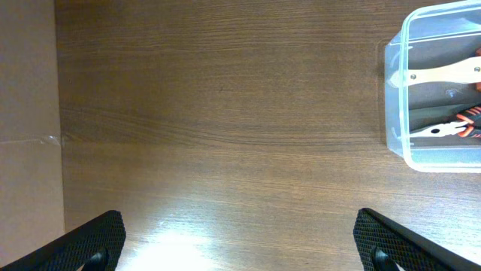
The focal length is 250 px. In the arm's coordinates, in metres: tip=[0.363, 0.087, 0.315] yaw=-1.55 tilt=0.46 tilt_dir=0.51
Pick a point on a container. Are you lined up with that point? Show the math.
Container: at (437, 41)
Going straight down, the gripper lands at: (286, 147)
Gap right in the image ≈ 0.213 m
Gap up in the image ≈ 0.162 m
Image right, in the arm's axes = (cos(yaw), sin(yaw)) = (cos(-1.55), sin(-1.55)) = (0.021, -1.000)
Image up, in the arm's axes = (-sin(yaw), cos(yaw)) = (1.000, 0.021)
Move = gap right × image right + gap up × image up = 0.213 × (0.021, -1.000) + 0.162 × (1.000, 0.021) = (0.166, -0.210) m
Target = tip + move = (0.363, 0.087) + (0.166, -0.210) = (0.529, -0.123) m
Length of the move = √(0.166² + (-0.210)²) = 0.268 m
Lined up (within 0.02 m)? 0.268 ≥ 0.02, so no
